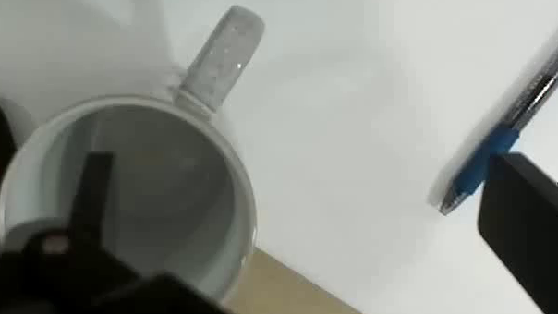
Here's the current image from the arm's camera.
Using depth, how far is pixel (107, 90) from pixel (156, 219)?
Options: 2.1 centimetres | 3.2 centimetres | 7.1 centimetres | 4.8 centimetres
7.1 centimetres
i need the depth for pixel (14, 12)
Options: 32.2 centimetres | 133.8 centimetres | 272.8 centimetres | 65.6 centimetres
32.2 centimetres
Where along the depth axis is pixel (350, 94), counting from the camera?
Options: 35.1 centimetres | 16.2 centimetres | 7.5 centimetres | 76.0 centimetres
35.1 centimetres
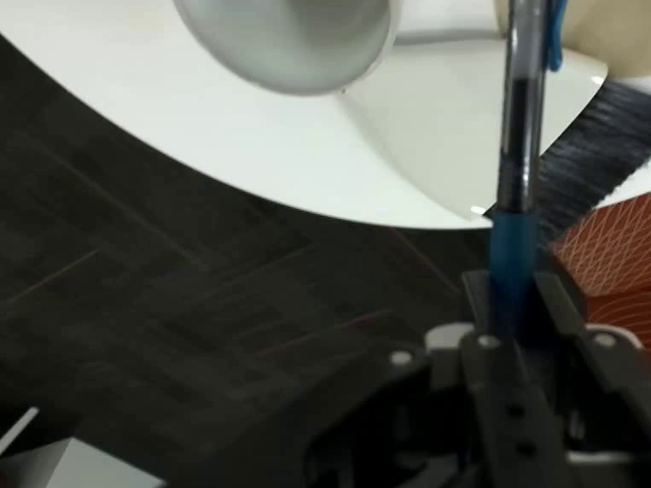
Using depth, how far is pixel (372, 189) from pixel (408, 275)?
Options: 449.9 centimetres | 259.2 centimetres | 149.3 centimetres | 780.9 centimetres
149.3 centimetres
i need the depth for pixel (474, 49)
Options: 36.6 centimetres | 19.1 centimetres
36.6 centimetres
Where along the depth axis is pixel (103, 449), counting from the camera?
Options: 641.6 centimetres | 125.4 centimetres | 372.4 centimetres | 216.1 centimetres
372.4 centimetres
